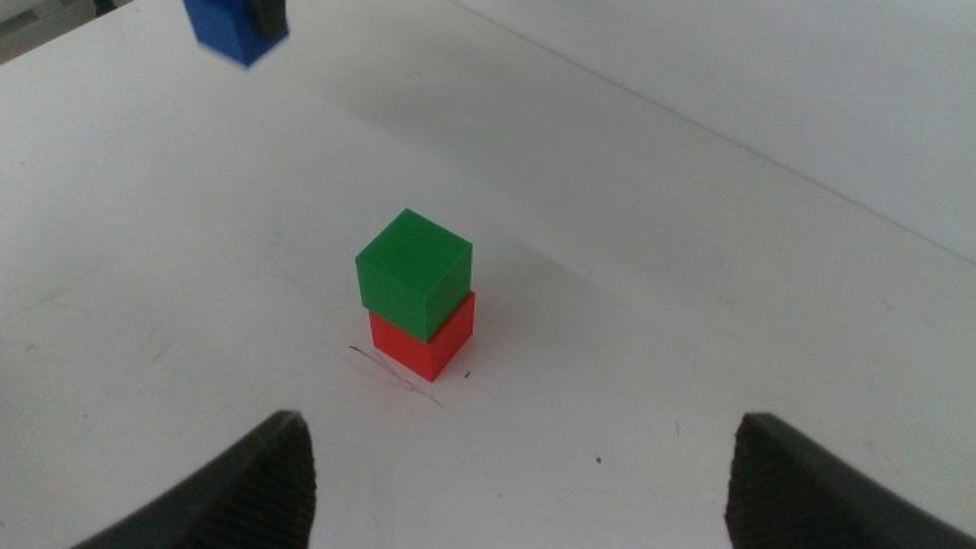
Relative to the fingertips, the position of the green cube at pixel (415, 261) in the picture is higher.
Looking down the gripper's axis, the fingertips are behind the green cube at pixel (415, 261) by 283 millimetres.
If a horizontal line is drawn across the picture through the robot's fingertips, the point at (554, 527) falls below it.
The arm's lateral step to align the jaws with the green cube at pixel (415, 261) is 51 millimetres left.
